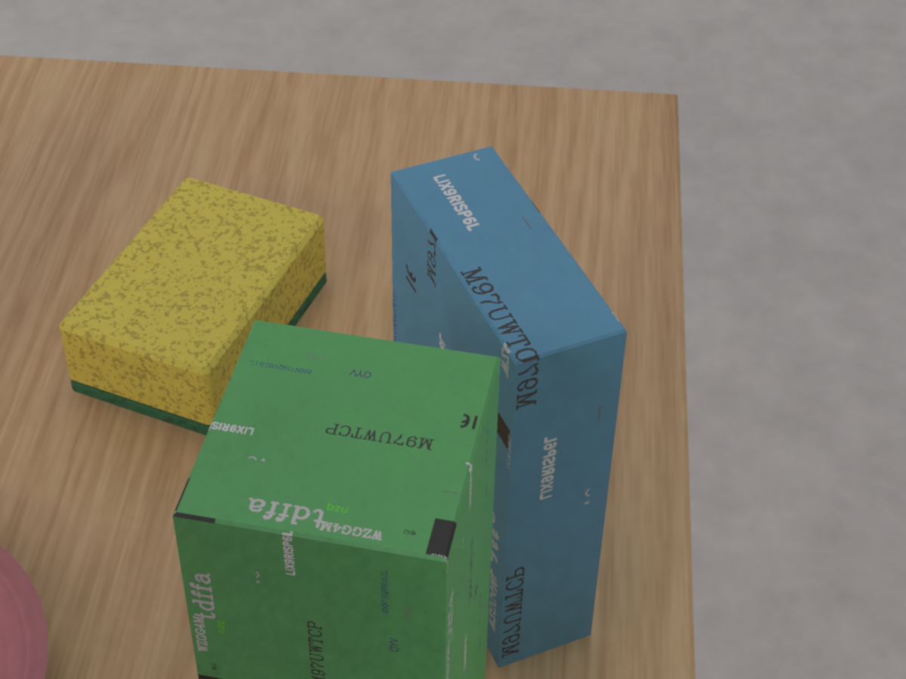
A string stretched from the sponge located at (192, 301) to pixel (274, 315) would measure 3.7cm.
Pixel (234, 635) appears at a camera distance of 44.4cm.
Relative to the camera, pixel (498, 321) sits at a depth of 50.6cm.
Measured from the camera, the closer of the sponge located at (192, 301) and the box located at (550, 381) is the box.
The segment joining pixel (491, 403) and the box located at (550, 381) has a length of 6.0cm.
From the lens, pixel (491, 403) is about 44.9cm away.
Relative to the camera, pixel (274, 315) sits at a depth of 70.2cm.
